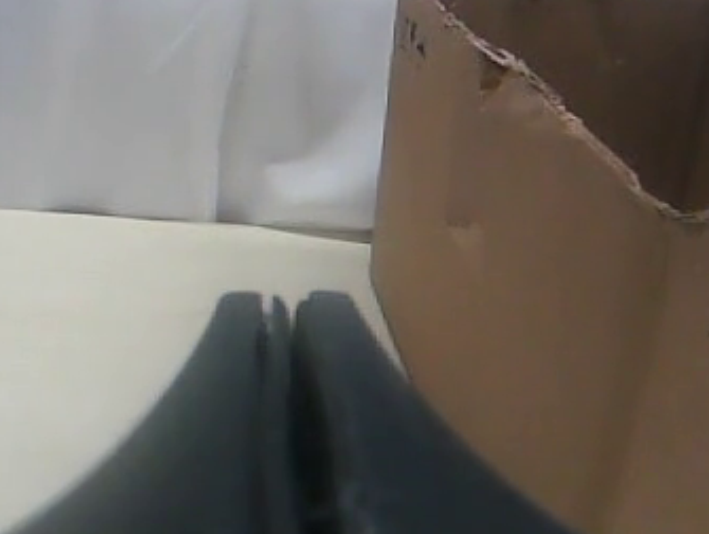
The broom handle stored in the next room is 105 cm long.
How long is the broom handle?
105 cm
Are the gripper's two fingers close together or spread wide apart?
Close together
Guess how far point x=250, y=513 is from the lens. (Unit: mm) No need to be exact.
73 mm.
How far is the cardboard box near x=536, y=314 from me, looking through this camera? (Unit: mm) No need to be exact.
389 mm.
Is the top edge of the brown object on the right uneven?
Yes, its top edge is rough and uneven.
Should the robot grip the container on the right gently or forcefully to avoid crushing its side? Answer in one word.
Gently
